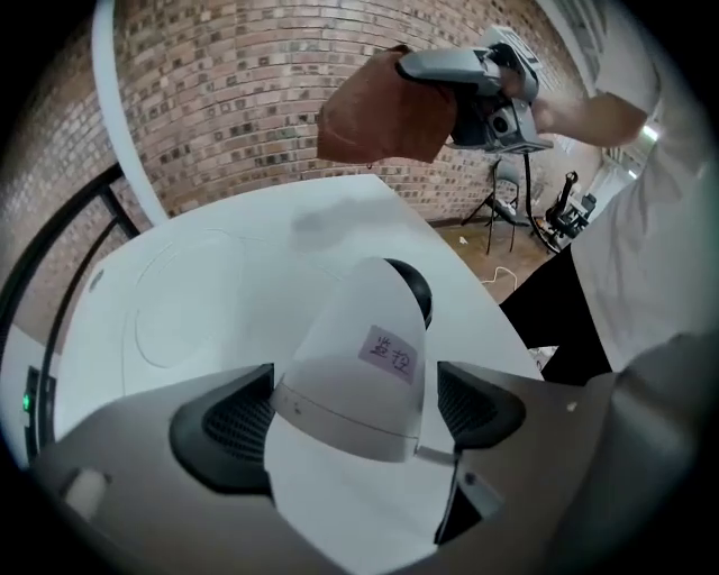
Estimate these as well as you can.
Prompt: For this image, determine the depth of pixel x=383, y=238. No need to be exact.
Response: 21 cm

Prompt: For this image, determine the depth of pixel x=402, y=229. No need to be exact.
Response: 22 cm

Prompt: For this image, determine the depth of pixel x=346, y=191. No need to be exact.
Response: 28 cm

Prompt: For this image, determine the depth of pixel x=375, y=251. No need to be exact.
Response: 20 cm

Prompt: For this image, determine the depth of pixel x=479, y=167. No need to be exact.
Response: 110 cm

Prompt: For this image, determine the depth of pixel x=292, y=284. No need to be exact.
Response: 16 cm

